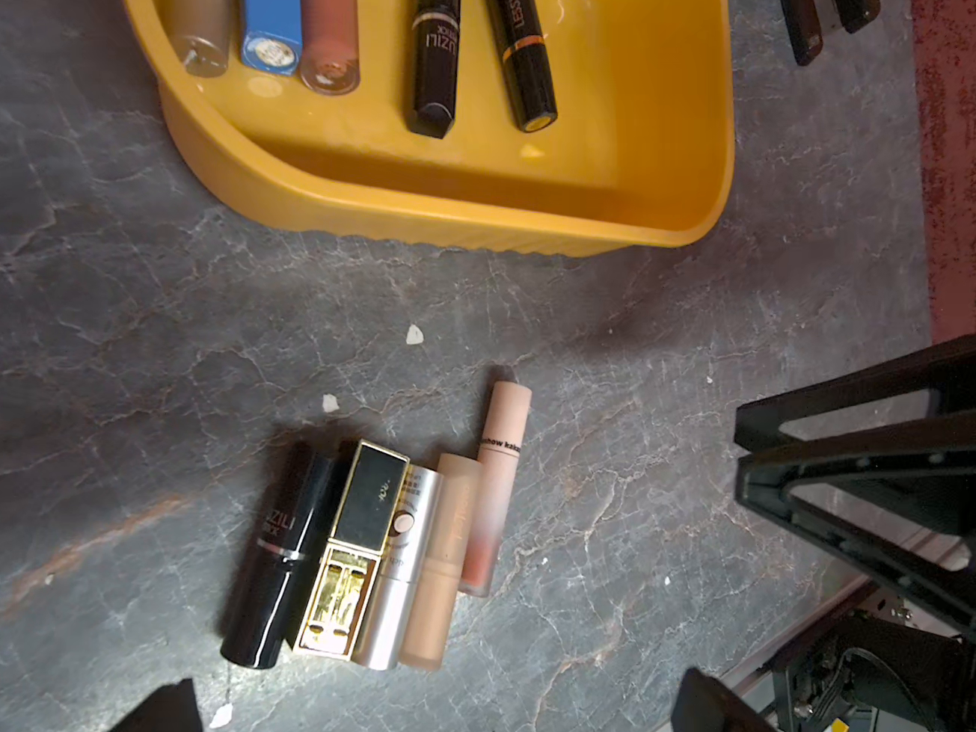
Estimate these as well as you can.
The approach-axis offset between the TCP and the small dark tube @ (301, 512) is 3 in.
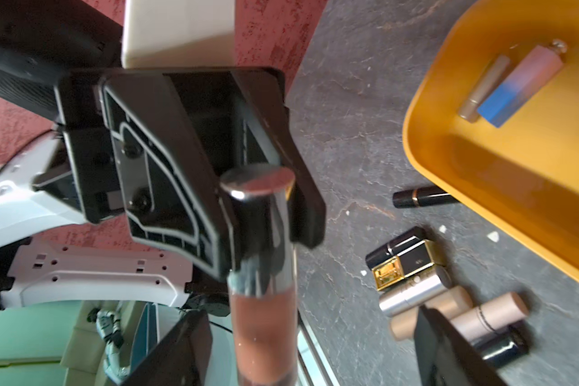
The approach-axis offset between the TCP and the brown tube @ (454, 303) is 5 in.
